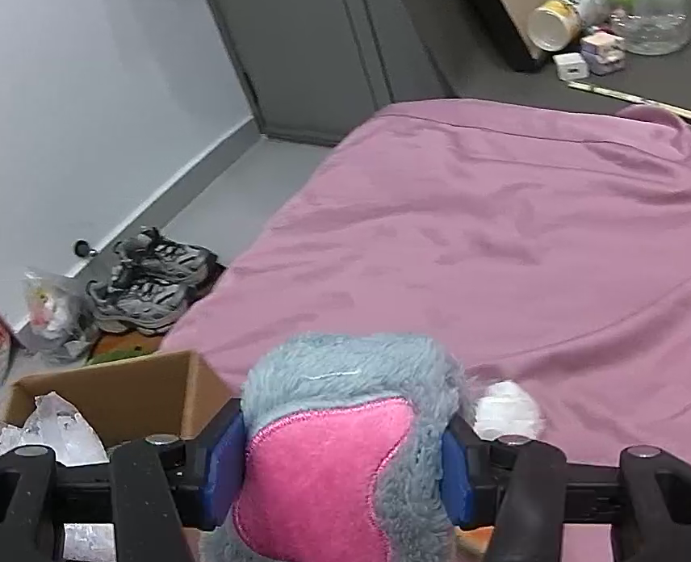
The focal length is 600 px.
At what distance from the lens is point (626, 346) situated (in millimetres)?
371

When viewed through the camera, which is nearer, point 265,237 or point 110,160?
point 265,237

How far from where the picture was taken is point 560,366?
14.90 inches

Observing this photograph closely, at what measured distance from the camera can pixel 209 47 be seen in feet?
5.172

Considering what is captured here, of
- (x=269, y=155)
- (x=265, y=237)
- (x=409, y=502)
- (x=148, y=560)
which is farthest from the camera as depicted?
(x=269, y=155)

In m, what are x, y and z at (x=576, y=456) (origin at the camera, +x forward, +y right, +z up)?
(0.335, 0.140, -0.106)

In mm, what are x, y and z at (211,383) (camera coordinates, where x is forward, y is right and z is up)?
(370, -84, -65)

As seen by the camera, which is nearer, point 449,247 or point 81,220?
point 449,247

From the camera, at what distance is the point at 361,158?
0.624m

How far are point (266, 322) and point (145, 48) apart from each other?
1201 millimetres

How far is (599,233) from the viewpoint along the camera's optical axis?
0.449 meters

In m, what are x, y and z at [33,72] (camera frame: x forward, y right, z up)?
(1.197, -0.719, 0.479)

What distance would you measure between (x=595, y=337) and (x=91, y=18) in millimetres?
1365

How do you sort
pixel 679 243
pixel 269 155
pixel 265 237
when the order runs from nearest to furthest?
pixel 679 243
pixel 265 237
pixel 269 155

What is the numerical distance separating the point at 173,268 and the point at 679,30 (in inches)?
42.48

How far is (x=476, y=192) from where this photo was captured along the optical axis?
20.74 inches

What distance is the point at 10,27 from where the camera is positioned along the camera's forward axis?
1118 millimetres

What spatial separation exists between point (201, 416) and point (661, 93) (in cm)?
63.6

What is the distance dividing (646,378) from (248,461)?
0.318m

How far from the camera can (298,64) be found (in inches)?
60.17

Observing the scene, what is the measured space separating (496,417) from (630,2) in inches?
26.40

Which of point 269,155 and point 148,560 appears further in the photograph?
point 269,155

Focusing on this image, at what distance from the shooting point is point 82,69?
1294mm
